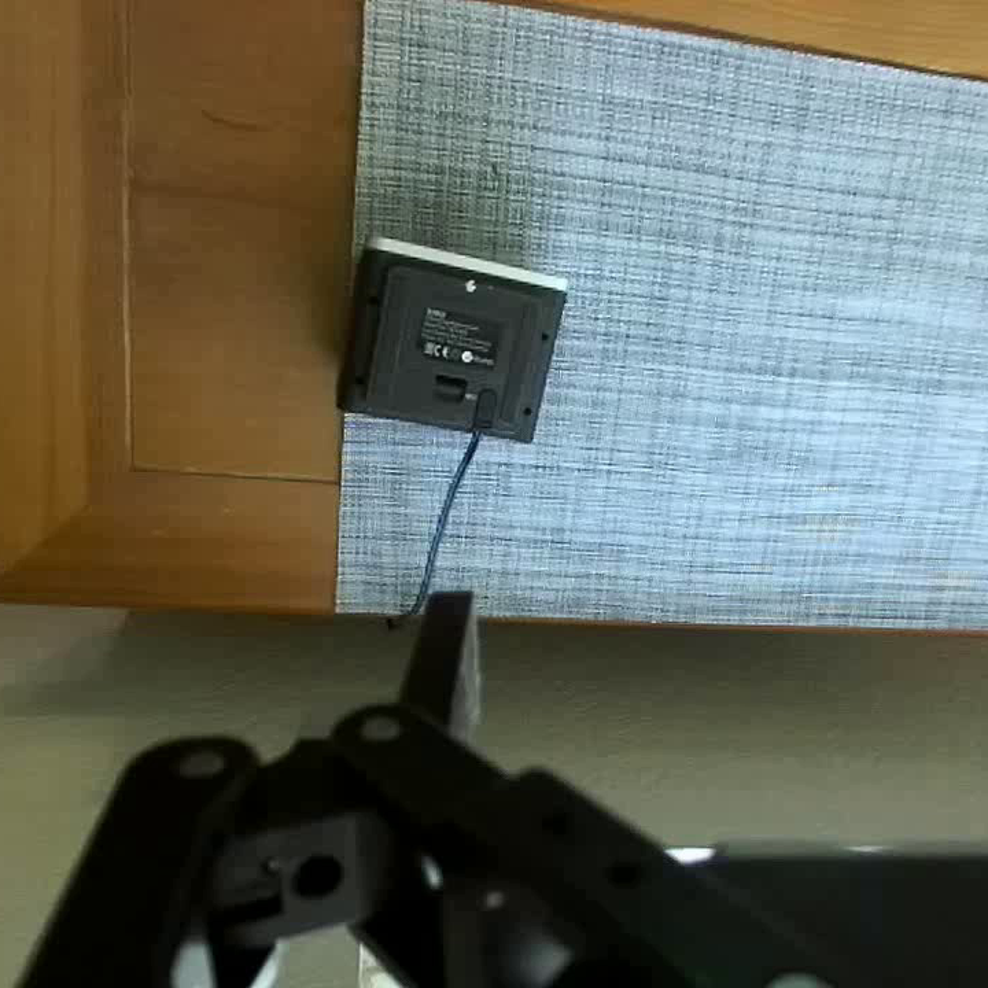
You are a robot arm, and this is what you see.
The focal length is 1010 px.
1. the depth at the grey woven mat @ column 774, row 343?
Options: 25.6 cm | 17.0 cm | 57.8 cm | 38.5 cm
57.8 cm
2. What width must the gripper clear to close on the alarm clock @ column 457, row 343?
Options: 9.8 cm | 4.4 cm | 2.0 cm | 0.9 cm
9.8 cm
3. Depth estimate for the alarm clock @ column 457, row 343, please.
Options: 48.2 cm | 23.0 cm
48.2 cm
